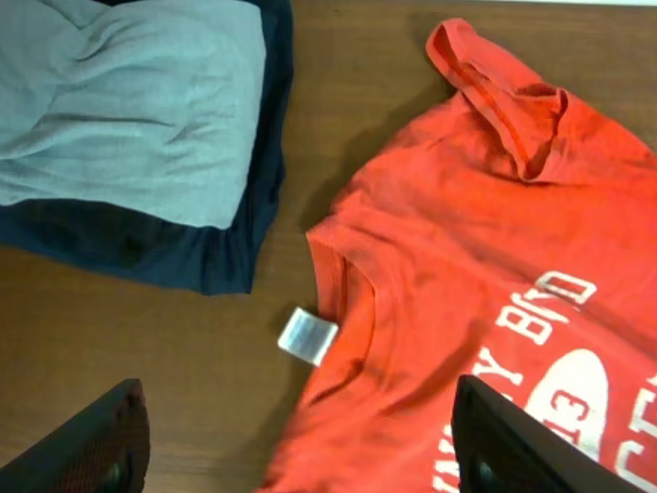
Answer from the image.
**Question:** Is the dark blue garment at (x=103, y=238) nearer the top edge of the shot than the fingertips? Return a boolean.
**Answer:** True.

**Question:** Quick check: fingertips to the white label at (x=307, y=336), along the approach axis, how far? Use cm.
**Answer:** Roughly 24.1 cm.

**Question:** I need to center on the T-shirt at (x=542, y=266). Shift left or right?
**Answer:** Right.

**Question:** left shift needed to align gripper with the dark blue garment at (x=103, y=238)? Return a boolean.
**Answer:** True

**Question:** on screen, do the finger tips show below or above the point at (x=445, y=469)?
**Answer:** Above.

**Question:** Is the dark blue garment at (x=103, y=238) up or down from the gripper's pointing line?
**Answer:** Down.

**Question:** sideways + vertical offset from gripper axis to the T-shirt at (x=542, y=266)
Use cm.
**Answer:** Right by 19.3 cm and down by 12.3 cm.

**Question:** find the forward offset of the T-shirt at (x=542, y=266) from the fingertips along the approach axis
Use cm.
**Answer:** Roughly 26.6 cm.

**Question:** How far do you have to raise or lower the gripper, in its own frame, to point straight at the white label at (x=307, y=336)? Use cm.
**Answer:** Down by 17.3 cm.

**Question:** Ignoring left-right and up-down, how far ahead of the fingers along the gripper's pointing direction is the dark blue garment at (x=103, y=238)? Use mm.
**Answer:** Roughly 252 mm.

